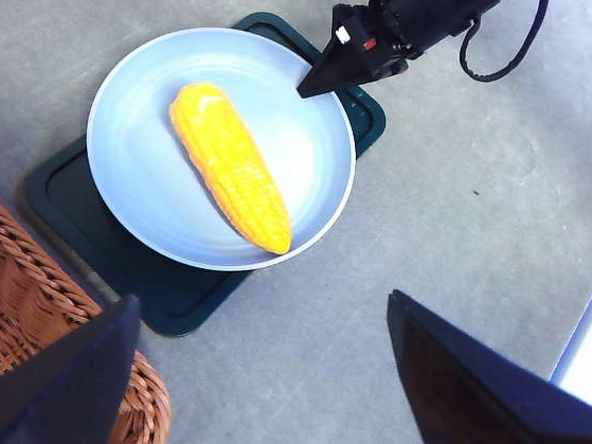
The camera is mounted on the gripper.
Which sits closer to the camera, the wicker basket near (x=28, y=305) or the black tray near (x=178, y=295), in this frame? Of the wicker basket near (x=28, y=305) and the black tray near (x=178, y=295), the camera is closer to the wicker basket.
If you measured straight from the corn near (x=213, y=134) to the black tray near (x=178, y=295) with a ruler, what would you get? The actual distance between the corn near (x=213, y=134) and the black tray near (x=178, y=295) is close to 12.2 centimetres.
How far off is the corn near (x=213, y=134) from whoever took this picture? The camera sees the corn near (x=213, y=134) at a depth of 36.7 centimetres.
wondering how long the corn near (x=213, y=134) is The maximum extent of the corn near (x=213, y=134) is roughly 15.1 centimetres.
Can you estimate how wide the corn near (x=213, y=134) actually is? A gripper closing on the corn near (x=213, y=134) needs an opening of about 4.8 centimetres.
